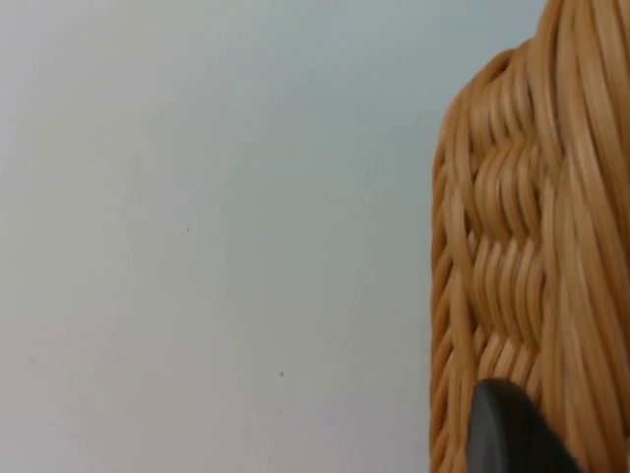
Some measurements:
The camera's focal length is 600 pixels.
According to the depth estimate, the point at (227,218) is 0.25 m from the camera.
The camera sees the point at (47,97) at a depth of 0.22 m.
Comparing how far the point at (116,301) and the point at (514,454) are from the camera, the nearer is the point at (514,454).
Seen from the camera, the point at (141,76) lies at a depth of 0.24 m.
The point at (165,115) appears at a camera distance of 0.24 m.
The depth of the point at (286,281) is 0.25 m.
